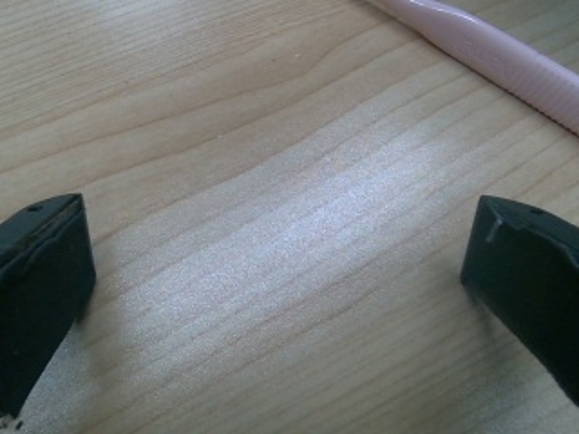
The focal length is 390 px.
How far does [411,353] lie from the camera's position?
9.5 cm

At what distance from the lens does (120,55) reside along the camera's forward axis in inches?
4.74

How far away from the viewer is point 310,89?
12.2 centimetres

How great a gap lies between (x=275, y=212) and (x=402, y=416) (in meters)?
0.056

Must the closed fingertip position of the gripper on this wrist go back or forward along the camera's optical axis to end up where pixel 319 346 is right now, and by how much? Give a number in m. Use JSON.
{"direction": "back", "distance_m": 0.019}

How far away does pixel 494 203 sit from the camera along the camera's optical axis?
86 millimetres

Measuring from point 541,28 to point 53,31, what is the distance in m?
0.164

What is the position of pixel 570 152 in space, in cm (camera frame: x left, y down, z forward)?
(-8.2, -1.9, 12.2)

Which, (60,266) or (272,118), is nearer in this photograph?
(60,266)

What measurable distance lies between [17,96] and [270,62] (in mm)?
78

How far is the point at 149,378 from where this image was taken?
0.281 feet

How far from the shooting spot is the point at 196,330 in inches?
3.58

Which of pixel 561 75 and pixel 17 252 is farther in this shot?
pixel 561 75

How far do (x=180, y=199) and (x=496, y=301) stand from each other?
0.077 metres

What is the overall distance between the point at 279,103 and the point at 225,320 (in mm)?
66

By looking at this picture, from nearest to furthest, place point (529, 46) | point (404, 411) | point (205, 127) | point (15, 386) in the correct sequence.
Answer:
point (15, 386), point (404, 411), point (205, 127), point (529, 46)

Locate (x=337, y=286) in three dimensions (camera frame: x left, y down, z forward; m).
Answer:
(-0.012, 0.017, 0.099)

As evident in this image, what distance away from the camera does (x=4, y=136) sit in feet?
0.345

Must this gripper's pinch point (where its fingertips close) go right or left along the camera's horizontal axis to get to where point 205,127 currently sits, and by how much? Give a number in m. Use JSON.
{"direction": "left", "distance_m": 0.024}

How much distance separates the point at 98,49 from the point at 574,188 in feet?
0.485

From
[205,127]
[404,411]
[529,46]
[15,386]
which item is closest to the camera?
[15,386]

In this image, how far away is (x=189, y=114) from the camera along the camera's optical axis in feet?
0.374

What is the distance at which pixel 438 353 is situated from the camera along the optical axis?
9.5 centimetres

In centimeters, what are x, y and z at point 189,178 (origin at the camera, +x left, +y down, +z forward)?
(2.8, -1.1, 10.6)

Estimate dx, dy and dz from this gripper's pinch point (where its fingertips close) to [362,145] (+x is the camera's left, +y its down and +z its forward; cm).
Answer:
(-2.1, -2.3, 0.4)

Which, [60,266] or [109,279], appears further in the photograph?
[109,279]

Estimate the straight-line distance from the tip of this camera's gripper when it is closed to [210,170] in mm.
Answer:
26
